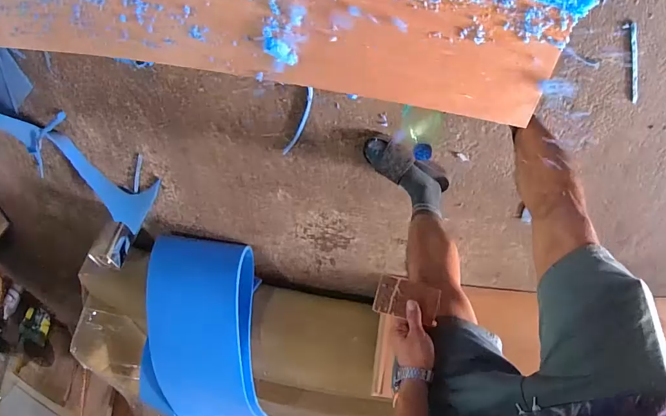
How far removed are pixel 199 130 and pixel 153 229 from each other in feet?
2.32

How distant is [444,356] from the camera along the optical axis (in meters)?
0.55

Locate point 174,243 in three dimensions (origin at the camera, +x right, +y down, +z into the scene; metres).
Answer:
(-0.628, 0.149, 1.460)

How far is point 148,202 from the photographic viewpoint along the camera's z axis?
1.39 metres

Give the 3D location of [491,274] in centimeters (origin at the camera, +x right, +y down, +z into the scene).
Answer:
(57.1, 25.9, 137.2)

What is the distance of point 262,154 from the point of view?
111.7 cm

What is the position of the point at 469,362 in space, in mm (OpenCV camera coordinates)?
(192, 241, 546)

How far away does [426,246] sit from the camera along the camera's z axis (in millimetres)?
795

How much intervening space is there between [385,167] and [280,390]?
161.3 cm

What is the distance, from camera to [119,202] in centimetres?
143.4

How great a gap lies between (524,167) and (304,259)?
1.01 metres

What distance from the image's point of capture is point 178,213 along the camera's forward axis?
1.44 metres

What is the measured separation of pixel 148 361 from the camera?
4.552 feet

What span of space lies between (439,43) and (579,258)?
32.1 centimetres

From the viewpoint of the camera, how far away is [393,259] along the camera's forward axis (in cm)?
136.6

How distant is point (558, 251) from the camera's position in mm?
459

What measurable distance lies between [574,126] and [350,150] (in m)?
0.58
